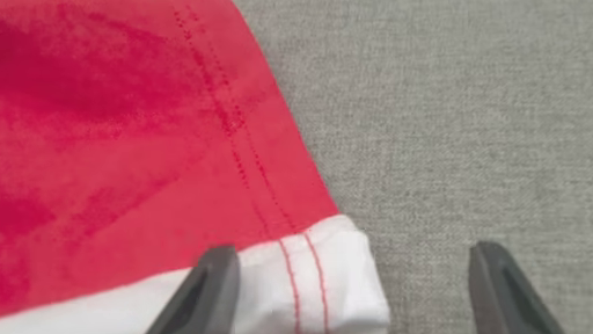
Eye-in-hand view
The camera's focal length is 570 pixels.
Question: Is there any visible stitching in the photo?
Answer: Yes, there are lines of stitching.

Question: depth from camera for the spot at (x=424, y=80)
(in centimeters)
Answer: Approximately 15.9 centimetres

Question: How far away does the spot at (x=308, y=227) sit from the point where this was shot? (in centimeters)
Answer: Approximately 12.8 centimetres

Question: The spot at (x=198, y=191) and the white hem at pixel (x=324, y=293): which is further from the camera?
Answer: The spot at (x=198, y=191)

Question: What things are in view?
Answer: Red and white cloth, grey woven surface, two dark gripper tips.

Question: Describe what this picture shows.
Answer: A piece of red fabric with a white border lies on a grey woven surface, with the dark tips of a gripper at the bottom of the view.

